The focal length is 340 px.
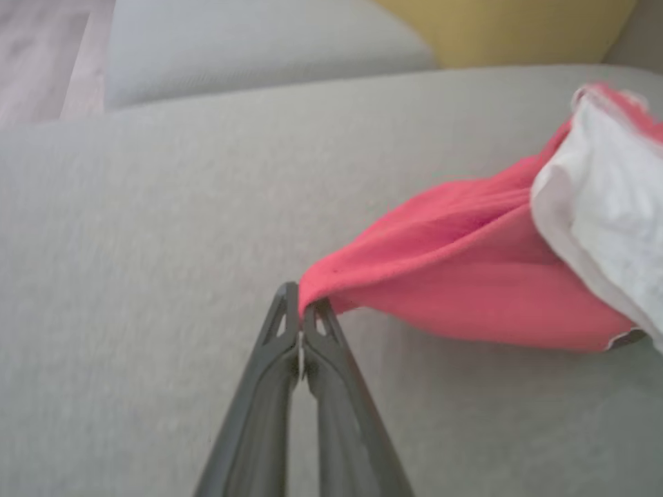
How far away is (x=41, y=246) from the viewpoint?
0.643ft

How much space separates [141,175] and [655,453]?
351mm

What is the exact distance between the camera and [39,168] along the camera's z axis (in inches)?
9.88

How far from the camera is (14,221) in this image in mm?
209

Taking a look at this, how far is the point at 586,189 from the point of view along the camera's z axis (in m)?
0.164

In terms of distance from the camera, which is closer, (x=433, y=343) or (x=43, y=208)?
(x=433, y=343)

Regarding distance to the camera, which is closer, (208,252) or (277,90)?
(208,252)

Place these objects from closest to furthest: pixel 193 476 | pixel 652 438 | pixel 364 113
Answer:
pixel 193 476 → pixel 652 438 → pixel 364 113

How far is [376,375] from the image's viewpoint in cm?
16.8

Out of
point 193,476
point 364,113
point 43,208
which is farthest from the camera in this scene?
point 364,113

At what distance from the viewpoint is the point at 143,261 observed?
0.638ft

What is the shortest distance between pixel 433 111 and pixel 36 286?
0.352 m

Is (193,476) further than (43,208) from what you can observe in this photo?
No

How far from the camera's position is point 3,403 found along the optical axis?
5.40 inches

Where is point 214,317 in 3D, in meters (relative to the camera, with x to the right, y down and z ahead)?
(-0.063, 0.038, 0.176)

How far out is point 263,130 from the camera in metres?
0.301

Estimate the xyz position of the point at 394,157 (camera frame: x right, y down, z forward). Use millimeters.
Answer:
(49, -73, 281)

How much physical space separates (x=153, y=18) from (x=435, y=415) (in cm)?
71.8

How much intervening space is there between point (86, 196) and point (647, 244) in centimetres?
32.7

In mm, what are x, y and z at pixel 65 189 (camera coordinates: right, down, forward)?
(-198, -45, 233)

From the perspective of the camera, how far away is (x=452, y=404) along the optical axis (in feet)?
0.542

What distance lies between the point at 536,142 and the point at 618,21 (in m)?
0.549

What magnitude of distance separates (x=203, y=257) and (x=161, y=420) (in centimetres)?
9.3
